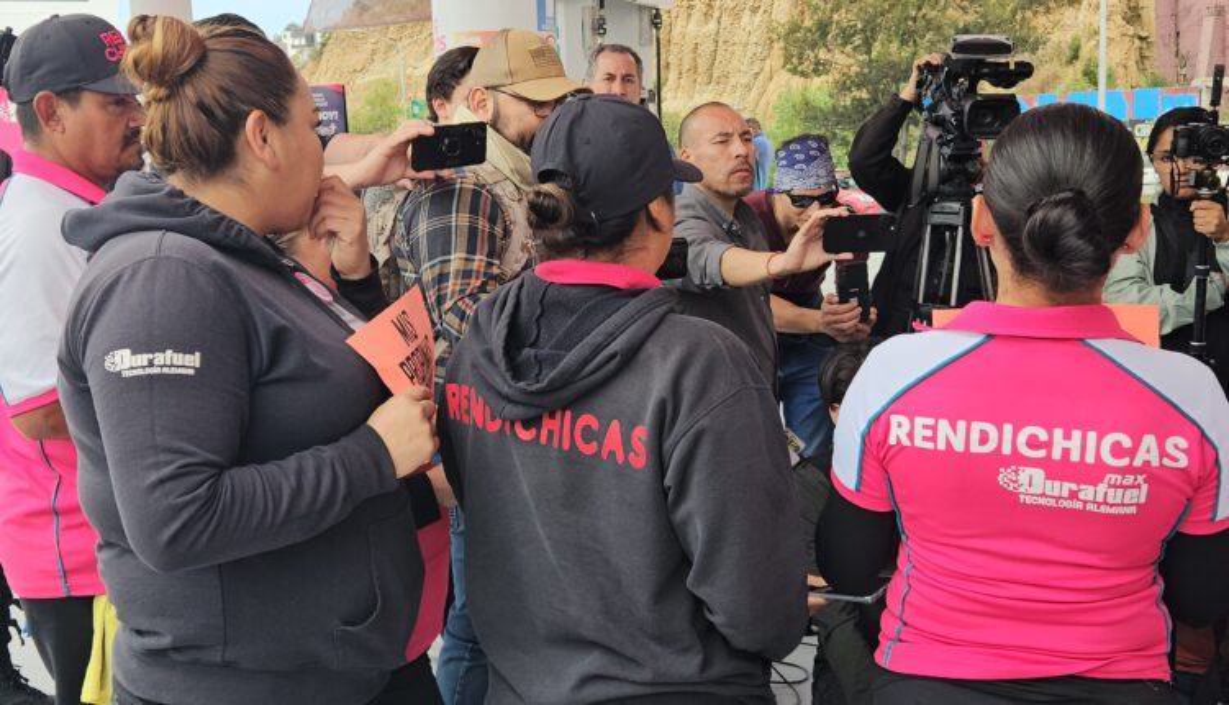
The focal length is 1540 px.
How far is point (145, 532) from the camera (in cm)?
185.8
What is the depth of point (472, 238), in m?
2.71
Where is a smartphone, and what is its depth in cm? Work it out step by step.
Pixel: (854, 599)
Edges: (811, 594), (885, 594)
Apparent span = 885 − 811 = 74 px
Real span ≈ 11.1 cm
Depth = focal length × real span ÷ apparent span = 1540 × 11.1 ÷ 74 = 231.0 cm
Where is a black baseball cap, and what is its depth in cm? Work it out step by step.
Pixel: (608, 154)
Edges: (536, 135), (700, 179)
Apparent span = √((700 − 536)² + (179 − 135)²) = 170 px
Real span ≈ 23.1 cm
Depth = focal length × real span ÷ apparent span = 1540 × 23.1 ÷ 170 = 209.3 cm
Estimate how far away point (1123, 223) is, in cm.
203.3
